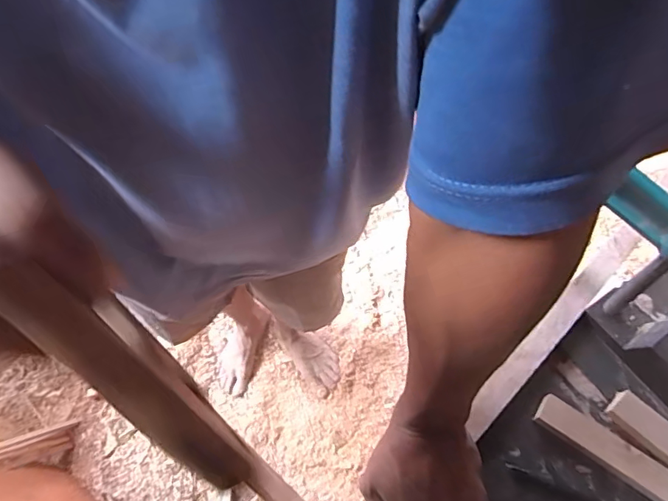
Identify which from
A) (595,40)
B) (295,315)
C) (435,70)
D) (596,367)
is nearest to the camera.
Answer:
(595,40)

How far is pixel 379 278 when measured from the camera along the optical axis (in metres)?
1.250

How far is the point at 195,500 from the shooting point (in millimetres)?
1068

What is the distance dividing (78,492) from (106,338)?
118.0 cm

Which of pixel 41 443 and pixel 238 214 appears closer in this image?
pixel 238 214

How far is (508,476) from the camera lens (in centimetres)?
39.0

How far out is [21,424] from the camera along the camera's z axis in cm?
124.9

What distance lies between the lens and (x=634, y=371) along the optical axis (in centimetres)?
42.1

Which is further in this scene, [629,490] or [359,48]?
[629,490]

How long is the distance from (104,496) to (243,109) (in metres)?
1.239

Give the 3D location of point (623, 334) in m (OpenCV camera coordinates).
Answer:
(0.258, 0.075, 0.421)

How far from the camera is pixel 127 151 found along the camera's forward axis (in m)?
0.279

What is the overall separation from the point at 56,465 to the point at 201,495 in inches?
15.83

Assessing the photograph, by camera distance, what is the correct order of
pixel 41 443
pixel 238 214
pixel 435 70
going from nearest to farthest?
pixel 435 70 → pixel 238 214 → pixel 41 443

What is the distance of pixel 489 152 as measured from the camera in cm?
16.4

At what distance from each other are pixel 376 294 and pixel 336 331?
0.455 ft

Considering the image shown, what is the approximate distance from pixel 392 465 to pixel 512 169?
266mm

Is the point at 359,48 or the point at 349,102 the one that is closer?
the point at 359,48

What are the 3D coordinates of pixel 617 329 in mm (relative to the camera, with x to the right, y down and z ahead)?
(254, 70, 423)

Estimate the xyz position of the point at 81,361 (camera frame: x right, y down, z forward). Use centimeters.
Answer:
(-9.6, 4.2, 18.7)

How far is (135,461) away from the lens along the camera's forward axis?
1.147 meters

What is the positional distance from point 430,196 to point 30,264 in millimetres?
151

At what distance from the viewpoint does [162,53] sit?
0.209 m
